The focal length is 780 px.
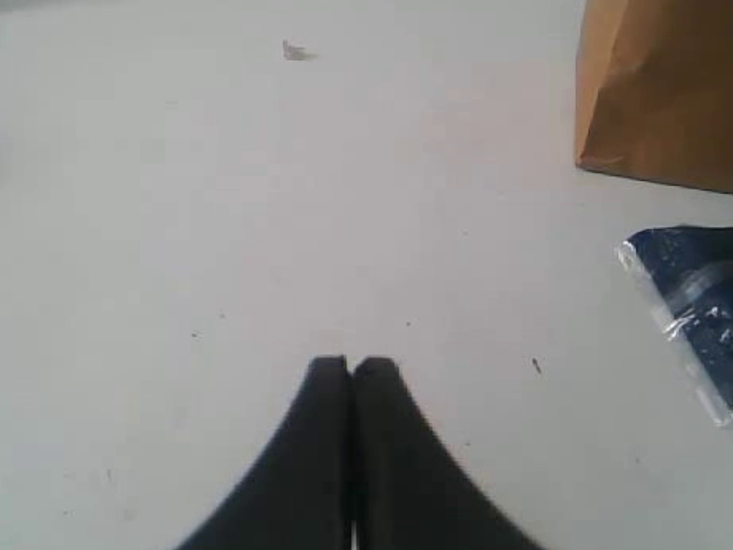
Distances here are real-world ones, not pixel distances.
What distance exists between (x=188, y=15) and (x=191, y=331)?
335 millimetres

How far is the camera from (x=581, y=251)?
37.9 centimetres

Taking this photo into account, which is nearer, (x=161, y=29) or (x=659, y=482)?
(x=659, y=482)

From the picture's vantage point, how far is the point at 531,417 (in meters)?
0.301

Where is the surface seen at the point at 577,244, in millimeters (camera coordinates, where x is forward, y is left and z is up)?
(383, -102, 15)

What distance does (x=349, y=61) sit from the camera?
52.2 centimetres

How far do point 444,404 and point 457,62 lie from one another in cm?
29.8

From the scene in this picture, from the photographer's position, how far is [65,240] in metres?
0.361

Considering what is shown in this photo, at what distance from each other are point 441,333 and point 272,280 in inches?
3.07

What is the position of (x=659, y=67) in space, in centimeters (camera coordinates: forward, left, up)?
(36.6, -13.7, 9.7)

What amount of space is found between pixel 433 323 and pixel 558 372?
0.054m

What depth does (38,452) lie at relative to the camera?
10.79 inches

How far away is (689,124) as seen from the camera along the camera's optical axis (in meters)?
0.385

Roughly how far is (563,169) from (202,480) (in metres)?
0.263

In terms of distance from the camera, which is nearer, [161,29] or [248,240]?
[248,240]

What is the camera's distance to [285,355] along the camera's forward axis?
1.035 ft

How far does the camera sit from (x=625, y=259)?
0.371m

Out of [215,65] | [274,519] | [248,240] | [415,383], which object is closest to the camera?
[274,519]

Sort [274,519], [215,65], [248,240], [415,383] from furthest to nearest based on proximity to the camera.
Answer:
[215,65] → [248,240] → [415,383] → [274,519]

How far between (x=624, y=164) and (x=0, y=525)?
32.7 cm

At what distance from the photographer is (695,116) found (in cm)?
38.1

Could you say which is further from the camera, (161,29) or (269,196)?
(161,29)

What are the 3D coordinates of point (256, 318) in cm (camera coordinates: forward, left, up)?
(33.0, 4.6, -1.8)
